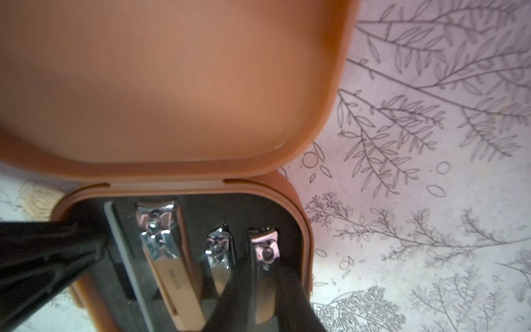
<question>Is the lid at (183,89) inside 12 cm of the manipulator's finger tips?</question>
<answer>Yep.</answer>
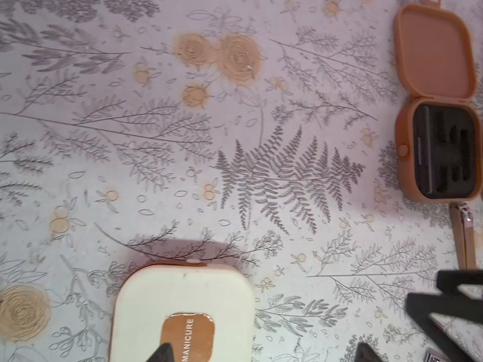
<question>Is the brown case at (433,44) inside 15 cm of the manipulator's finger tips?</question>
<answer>Nope.</answer>
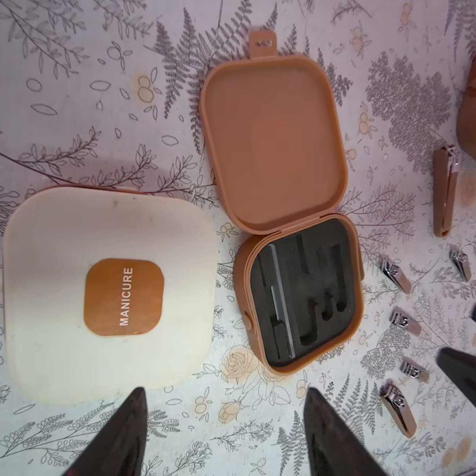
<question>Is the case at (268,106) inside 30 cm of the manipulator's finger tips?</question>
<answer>Yep.</answer>
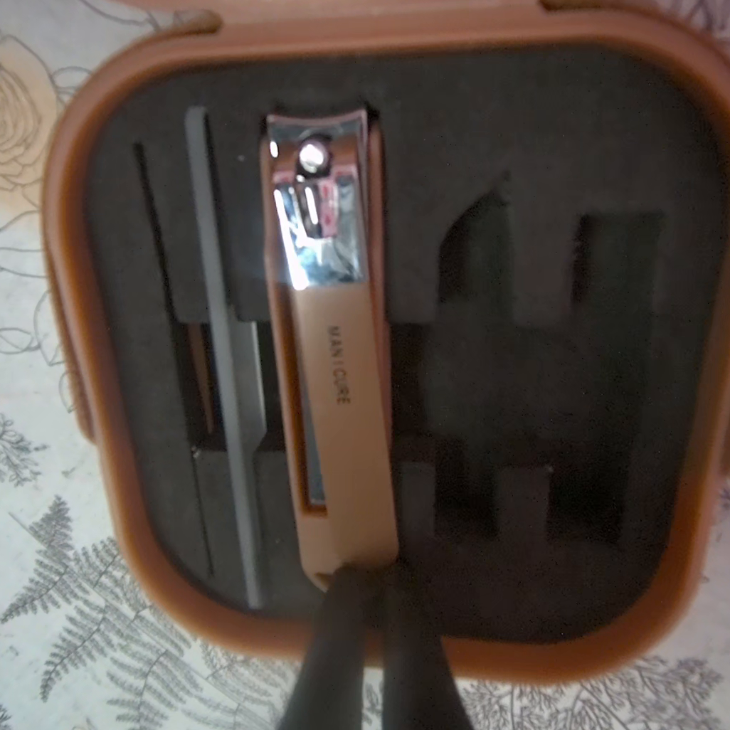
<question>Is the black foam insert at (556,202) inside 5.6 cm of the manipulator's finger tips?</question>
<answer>Nope.</answer>
